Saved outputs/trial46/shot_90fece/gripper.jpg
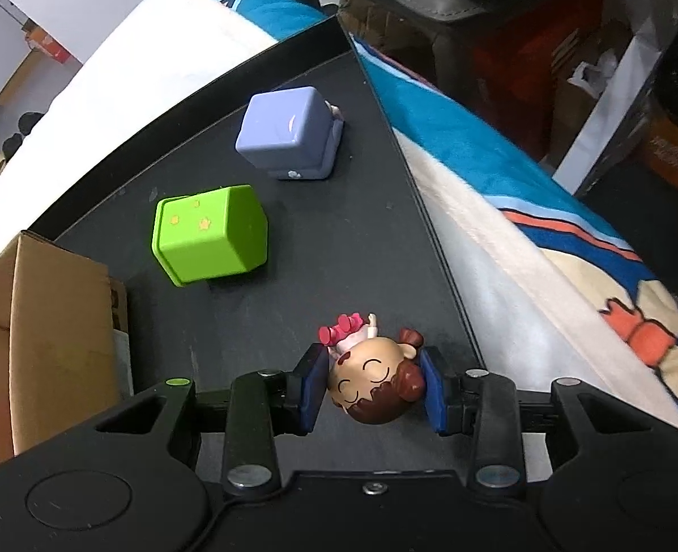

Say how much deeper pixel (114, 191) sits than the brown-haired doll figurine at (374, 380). 186 millimeters
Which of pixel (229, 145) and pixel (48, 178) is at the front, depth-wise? pixel (229, 145)
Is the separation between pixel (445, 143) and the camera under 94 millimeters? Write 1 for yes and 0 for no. 0
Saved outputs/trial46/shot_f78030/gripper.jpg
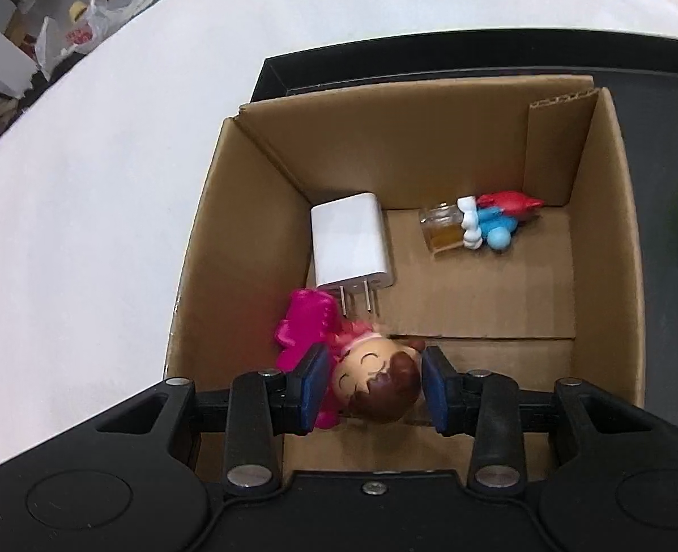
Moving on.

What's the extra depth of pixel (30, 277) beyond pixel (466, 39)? 111 millimeters
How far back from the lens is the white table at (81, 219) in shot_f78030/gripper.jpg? 310 millimeters
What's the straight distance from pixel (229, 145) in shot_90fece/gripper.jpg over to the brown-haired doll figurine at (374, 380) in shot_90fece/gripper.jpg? 203 millimeters
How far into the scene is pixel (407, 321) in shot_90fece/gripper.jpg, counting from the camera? 193 millimeters
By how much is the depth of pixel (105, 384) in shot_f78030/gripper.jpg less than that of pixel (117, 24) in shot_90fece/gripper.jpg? 807 millimeters
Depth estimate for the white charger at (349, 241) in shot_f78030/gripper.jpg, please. 195 millimeters
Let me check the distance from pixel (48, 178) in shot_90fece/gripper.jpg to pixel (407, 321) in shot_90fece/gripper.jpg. 427 millimeters
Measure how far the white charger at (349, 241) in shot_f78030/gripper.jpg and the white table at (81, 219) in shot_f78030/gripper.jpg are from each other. 256 millimeters
